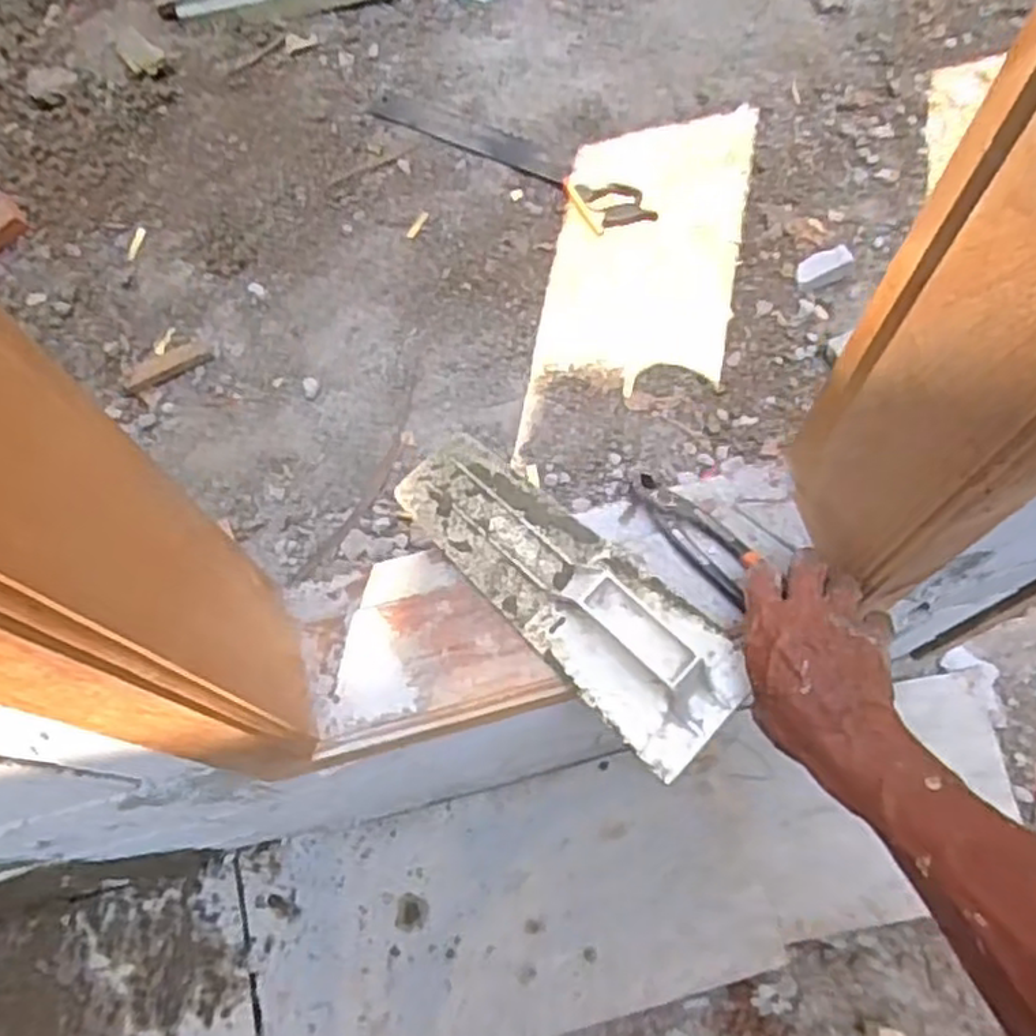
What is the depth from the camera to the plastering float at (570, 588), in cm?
63.6
